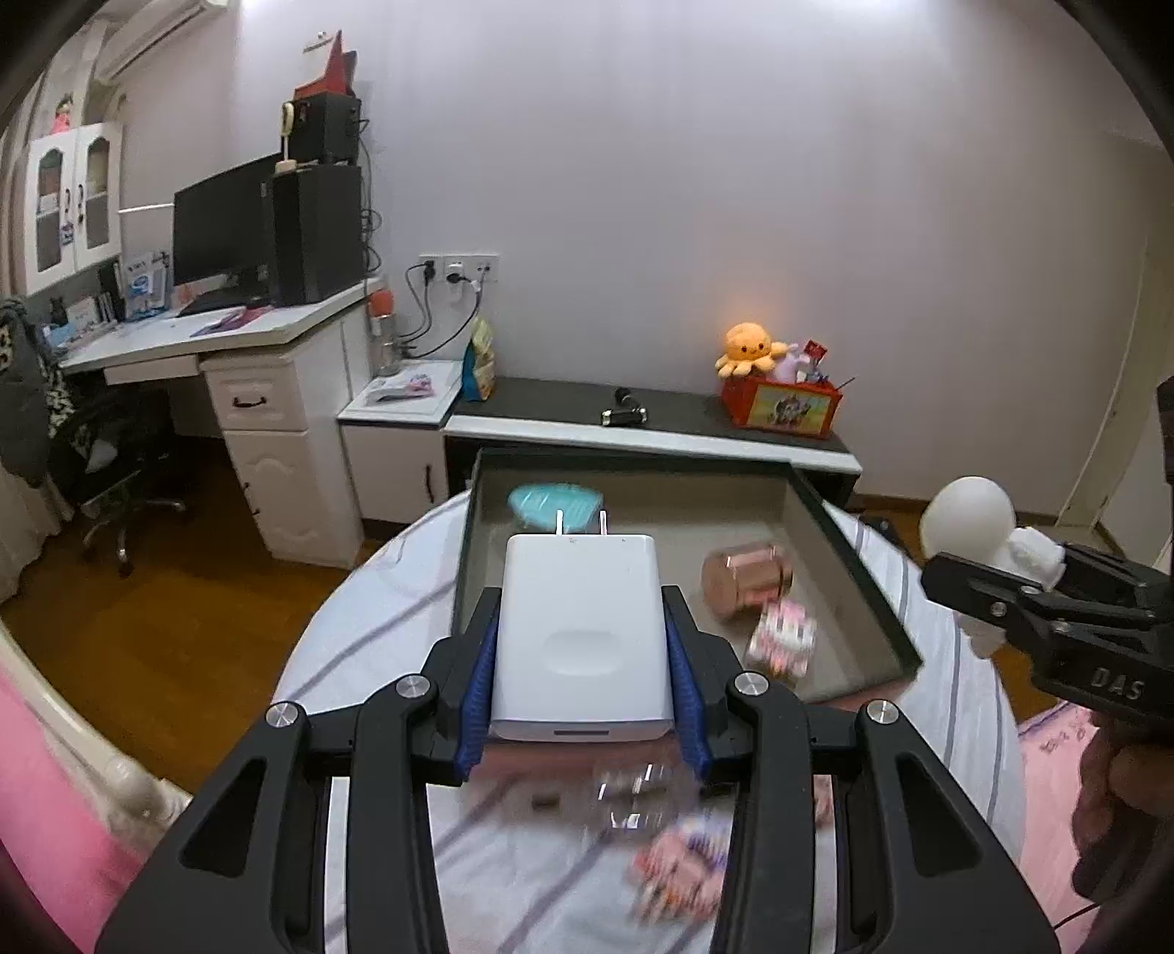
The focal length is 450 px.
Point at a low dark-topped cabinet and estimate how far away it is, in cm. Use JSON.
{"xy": [661, 419], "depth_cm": 123.8}
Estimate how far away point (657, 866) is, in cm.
15.2
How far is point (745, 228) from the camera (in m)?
1.115
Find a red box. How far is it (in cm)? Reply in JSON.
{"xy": [782, 404], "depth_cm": 120.2}
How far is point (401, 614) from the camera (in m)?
0.286
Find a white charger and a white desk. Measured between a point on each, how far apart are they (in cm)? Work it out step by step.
White charger: pixel (580, 632), depth ~ 9.4 cm
White desk: pixel (221, 338), depth ~ 77.3 cm
Difference across the image ~ 90.6 cm
Depth difference = 77.3 - 9.4 = 67.9 cm
Straight-line distance = sqrt(difference across the image**2 + depth difference**2) = sqrt(90.6**2 + 67.9**2) = 113.2 cm
